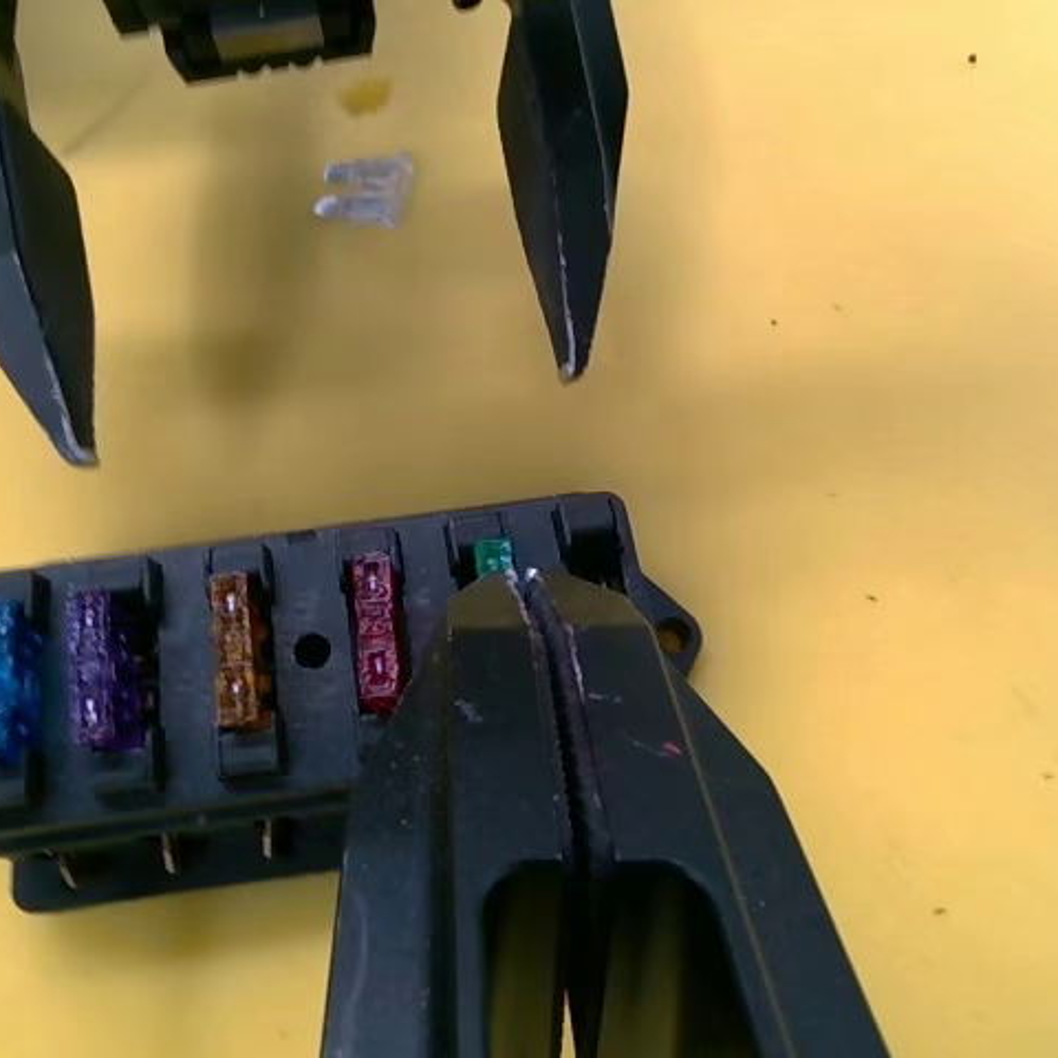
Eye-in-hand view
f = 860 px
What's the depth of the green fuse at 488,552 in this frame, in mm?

120 mm.

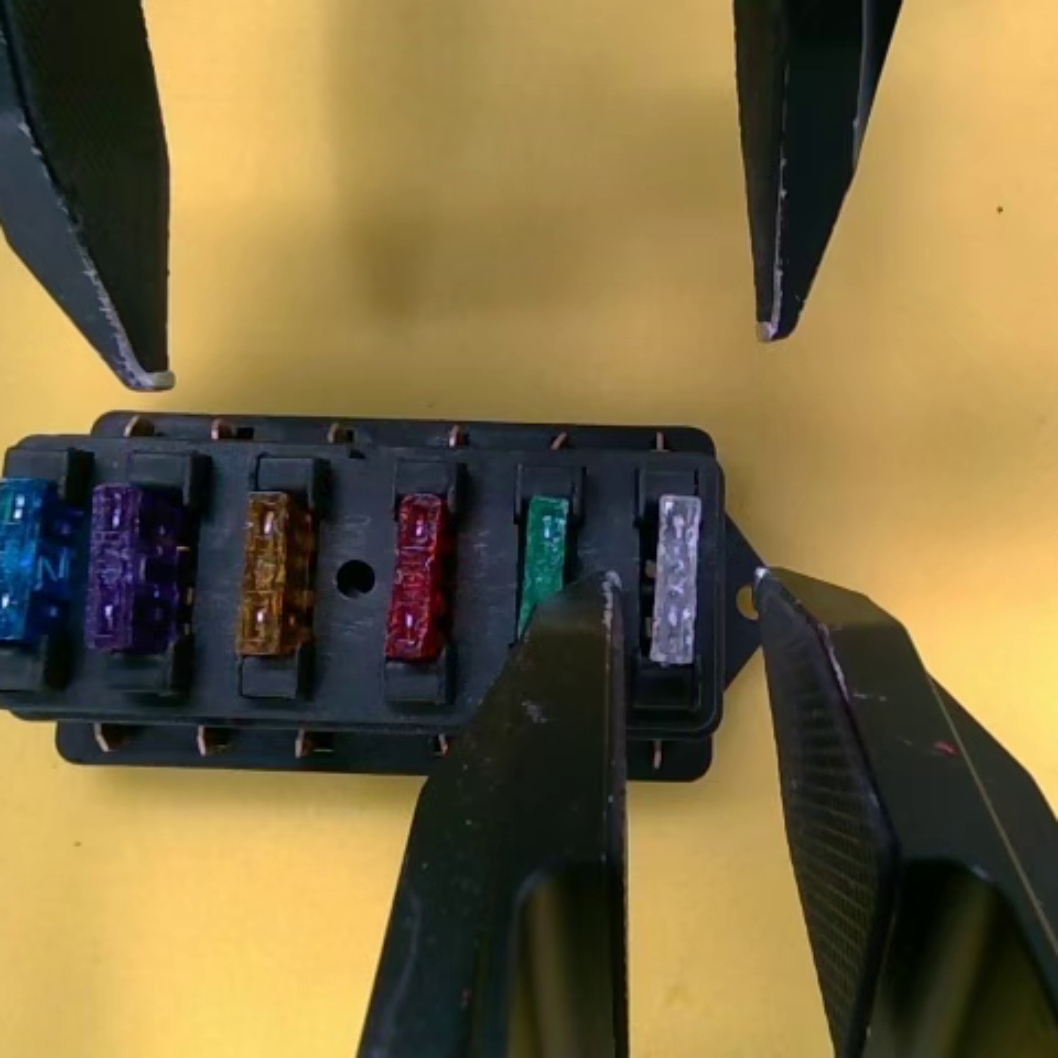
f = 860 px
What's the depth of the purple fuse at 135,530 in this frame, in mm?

107 mm.

